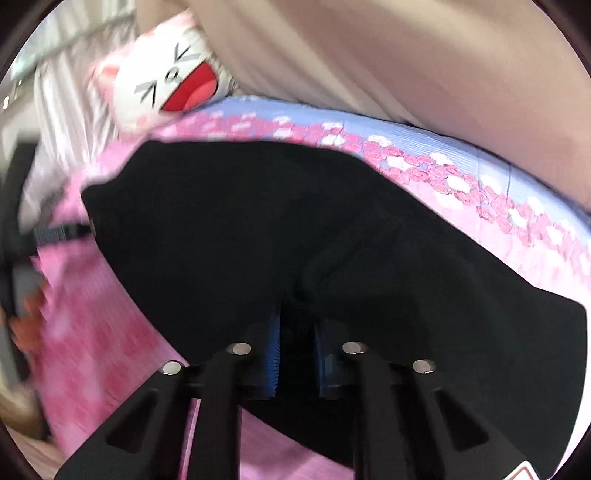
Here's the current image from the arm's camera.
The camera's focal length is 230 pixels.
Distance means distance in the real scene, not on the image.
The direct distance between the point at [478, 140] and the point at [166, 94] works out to 76.3cm.
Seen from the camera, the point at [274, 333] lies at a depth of 9.3cm.
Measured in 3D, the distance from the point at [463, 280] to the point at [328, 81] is 45.6cm.
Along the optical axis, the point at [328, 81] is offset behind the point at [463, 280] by 25.5cm.
